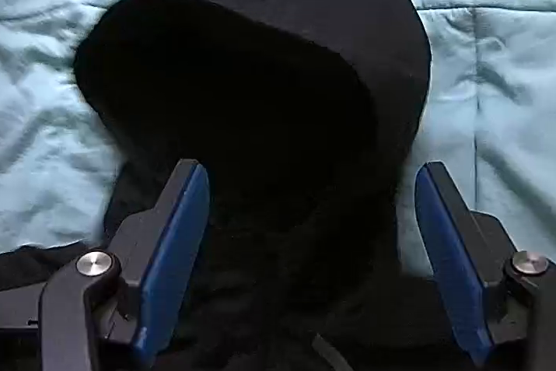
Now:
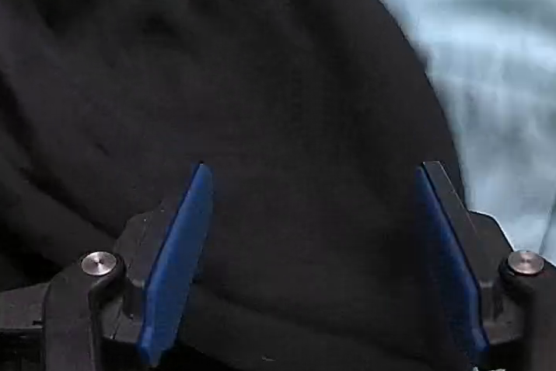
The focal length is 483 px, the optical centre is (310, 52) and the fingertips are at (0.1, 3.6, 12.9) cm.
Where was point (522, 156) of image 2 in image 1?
[447, 48]
